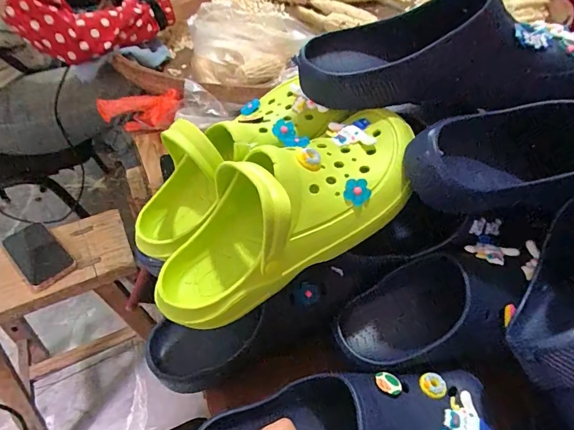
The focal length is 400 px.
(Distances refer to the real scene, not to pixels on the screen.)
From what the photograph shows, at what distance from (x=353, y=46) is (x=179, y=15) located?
74.2cm

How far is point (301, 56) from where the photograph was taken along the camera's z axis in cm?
41.6

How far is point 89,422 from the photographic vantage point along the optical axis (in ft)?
3.420

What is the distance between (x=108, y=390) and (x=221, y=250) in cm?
92.8

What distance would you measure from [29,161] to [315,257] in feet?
3.572

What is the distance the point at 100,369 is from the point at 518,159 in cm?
117.6

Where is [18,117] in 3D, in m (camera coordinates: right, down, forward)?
(-0.707, -0.256, 1.056)

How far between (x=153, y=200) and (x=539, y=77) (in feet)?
1.434

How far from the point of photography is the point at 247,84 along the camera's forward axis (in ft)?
2.409

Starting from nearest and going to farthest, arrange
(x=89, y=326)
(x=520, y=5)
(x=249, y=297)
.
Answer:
(x=249, y=297), (x=520, y=5), (x=89, y=326)

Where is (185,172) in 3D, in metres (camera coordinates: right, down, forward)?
(-0.118, -0.050, 0.465)

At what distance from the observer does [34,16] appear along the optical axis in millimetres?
823

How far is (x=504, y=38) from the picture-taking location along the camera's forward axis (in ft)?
1.220

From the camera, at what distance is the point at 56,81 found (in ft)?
3.327

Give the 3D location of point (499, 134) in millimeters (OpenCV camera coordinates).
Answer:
(199, -75, 377)

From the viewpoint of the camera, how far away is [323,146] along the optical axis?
1.286 feet

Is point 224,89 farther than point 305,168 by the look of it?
Yes

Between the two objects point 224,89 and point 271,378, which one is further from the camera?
point 224,89

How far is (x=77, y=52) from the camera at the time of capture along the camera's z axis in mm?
872

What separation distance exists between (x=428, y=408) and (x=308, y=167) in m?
0.245

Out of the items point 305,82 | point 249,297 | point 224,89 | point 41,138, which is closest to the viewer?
point 249,297

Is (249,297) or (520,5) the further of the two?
(520,5)

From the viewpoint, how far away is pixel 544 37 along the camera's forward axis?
1.287 feet
